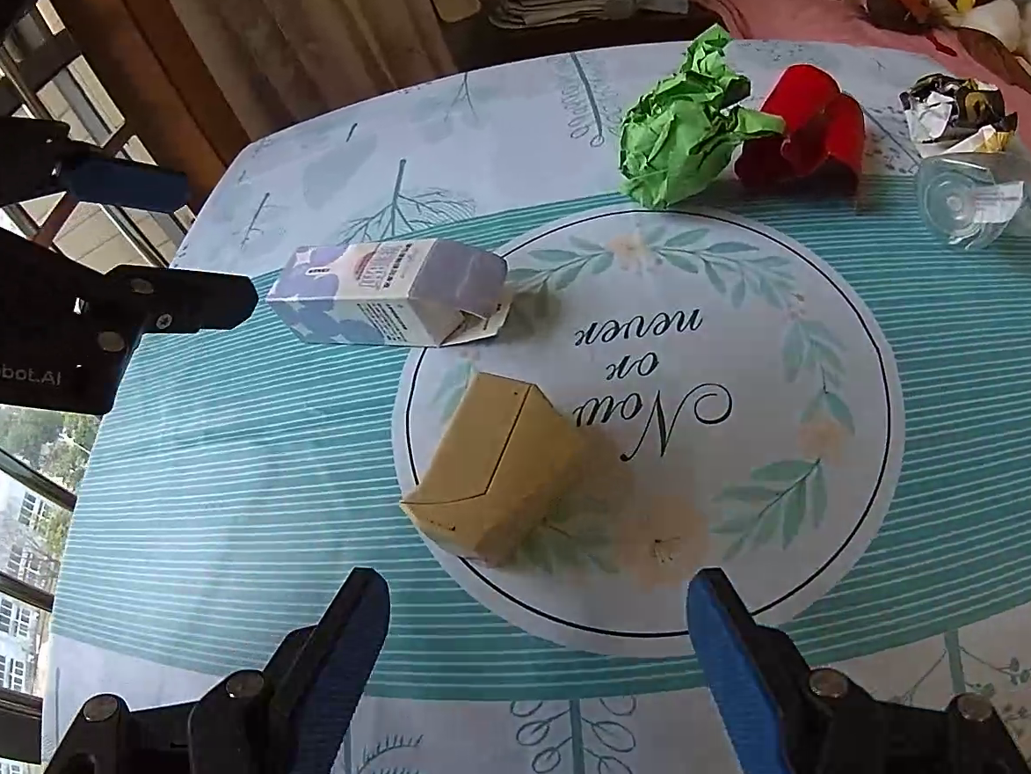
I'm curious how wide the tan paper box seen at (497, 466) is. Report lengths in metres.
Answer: Approximately 0.045 m.
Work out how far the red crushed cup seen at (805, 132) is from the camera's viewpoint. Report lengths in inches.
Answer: Approximately 8.1 in.
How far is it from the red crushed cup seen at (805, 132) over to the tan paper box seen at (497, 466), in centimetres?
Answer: Approximately 20.8 cm.
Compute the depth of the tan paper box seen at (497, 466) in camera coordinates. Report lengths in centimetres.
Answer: Approximately 17.0 cm.
